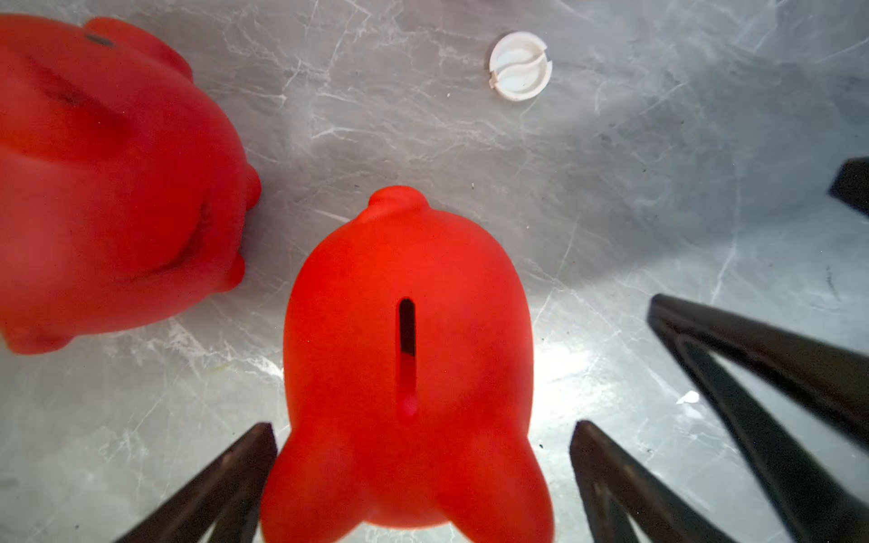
(1) I need the offset from my fingertips to the red piggy bank at <131, 183> along my own left/right, up/down and forward/back axes. Give it in inches.
Solution: left by 3.9 in, up by 2.6 in, forward by 1.7 in
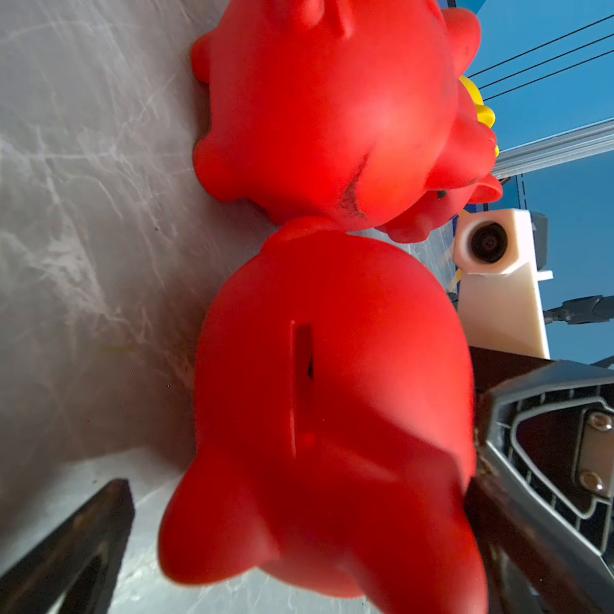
(2) I need the offset from my fingertips to the red piggy bank at <319, 493> along my own left/right, up/down and forward/back axes. Give it in inches.
Solution: right by 0.2 in, up by 0.5 in, back by 0.3 in
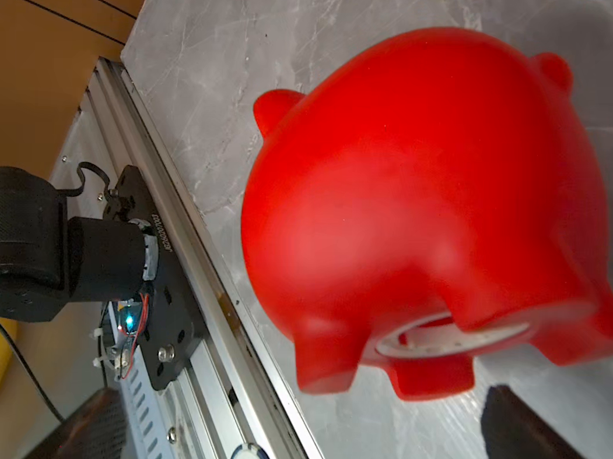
(3) I need the offset from my fingertips to the red piggy bank at <426, 207> along my own left/right, up/down and forward/back axes. Give it in inches.
Solution: right by 1.0 in, up by 1.8 in, forward by 0.5 in
